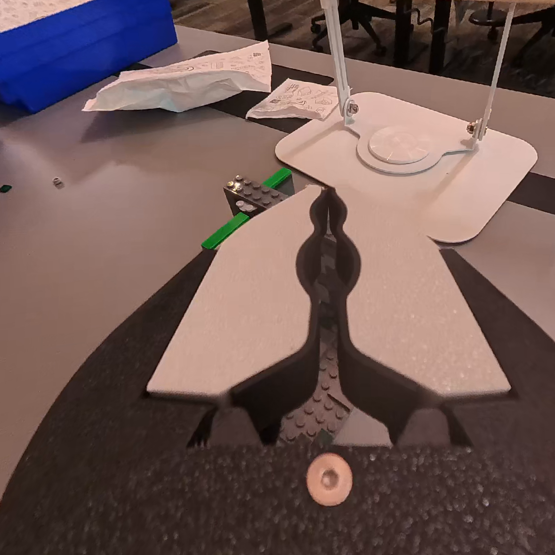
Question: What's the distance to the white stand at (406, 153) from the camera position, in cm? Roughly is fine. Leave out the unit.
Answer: 34

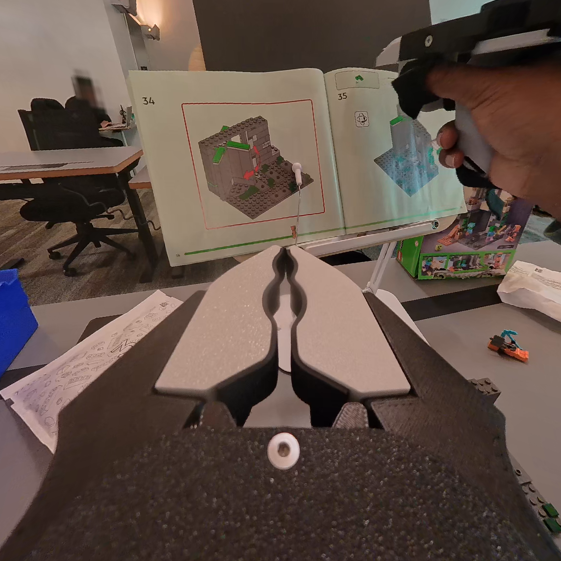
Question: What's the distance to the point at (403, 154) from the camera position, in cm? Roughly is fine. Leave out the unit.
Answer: 31

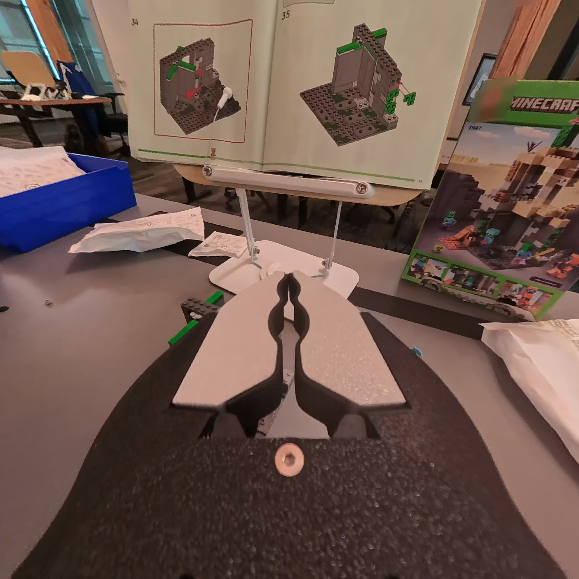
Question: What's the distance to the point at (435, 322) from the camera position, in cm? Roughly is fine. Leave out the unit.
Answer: 35

